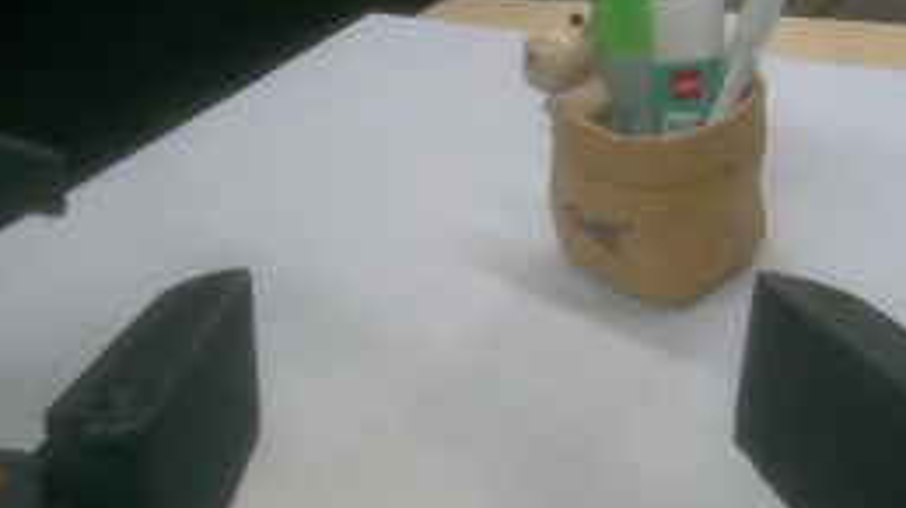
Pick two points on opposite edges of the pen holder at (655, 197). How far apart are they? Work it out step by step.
Real size ≈ 7.8 cm
Edge pixels: (550, 194), (760, 194)
Size in pixels = 760 − 550 = 210 px
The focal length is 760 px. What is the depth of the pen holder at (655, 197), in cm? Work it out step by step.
Distance from the camera = focal length × real size / size in pixels = 760 × 7.8 / 210 = 28.2 cm
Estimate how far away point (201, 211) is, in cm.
45.2
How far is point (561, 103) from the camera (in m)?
0.28
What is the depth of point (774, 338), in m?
0.09
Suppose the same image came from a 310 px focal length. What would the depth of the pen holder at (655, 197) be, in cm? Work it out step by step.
Distance from the camera = focal length × real size / size in pixels = 310 × 7.8 / 210 = 11.5 cm
